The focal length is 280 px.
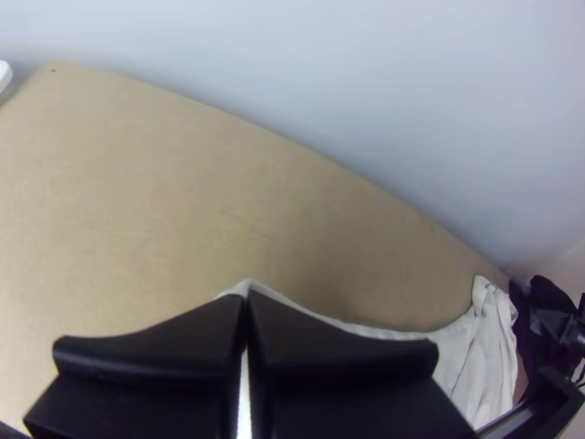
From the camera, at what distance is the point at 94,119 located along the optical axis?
0.21 m

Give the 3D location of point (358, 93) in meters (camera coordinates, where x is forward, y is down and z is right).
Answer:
(0.402, -0.196, 0.110)

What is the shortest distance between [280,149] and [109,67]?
0.34 m

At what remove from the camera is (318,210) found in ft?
0.98

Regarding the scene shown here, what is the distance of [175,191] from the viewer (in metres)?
0.22

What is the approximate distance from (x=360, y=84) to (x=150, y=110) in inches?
12.03

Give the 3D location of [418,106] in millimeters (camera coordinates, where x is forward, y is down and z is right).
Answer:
(407, -185, 217)

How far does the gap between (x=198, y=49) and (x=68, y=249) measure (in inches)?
13.67

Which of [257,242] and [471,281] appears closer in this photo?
[257,242]

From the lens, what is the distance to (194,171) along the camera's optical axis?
0.24 meters

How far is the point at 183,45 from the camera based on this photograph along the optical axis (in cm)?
34.5

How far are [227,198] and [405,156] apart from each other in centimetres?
37.9

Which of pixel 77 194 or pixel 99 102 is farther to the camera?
pixel 99 102

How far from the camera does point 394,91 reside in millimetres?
393

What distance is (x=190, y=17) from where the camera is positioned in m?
0.31

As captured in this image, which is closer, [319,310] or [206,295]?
[206,295]

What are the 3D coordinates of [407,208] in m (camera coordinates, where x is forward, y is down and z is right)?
(0.415, -0.017, 0.182)

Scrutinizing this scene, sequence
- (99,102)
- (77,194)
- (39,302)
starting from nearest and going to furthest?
(39,302), (77,194), (99,102)

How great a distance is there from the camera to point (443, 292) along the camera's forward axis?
0.36m

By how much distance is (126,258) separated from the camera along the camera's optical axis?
17.2cm

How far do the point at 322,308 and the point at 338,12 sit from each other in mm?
369

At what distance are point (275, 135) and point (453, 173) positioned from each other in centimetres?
39.6

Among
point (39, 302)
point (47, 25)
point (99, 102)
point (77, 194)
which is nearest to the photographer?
point (39, 302)
